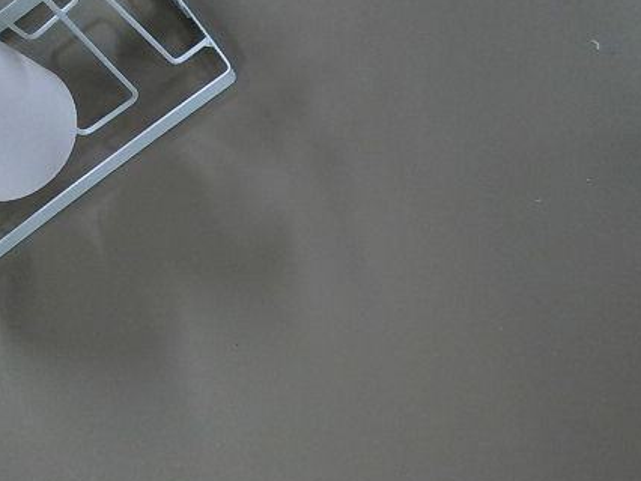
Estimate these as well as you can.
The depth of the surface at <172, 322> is 423 mm.
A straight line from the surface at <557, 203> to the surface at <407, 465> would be 177 mm long.
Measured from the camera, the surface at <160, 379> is 417 mm away.
